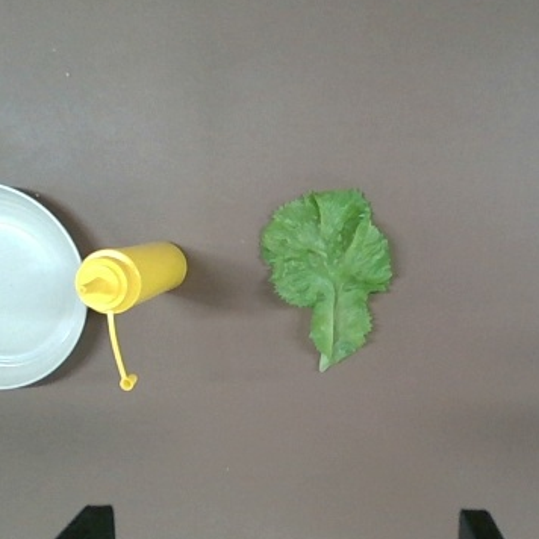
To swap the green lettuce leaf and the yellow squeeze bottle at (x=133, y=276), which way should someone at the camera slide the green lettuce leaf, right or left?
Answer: left
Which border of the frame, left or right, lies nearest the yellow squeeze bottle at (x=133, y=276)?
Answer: left
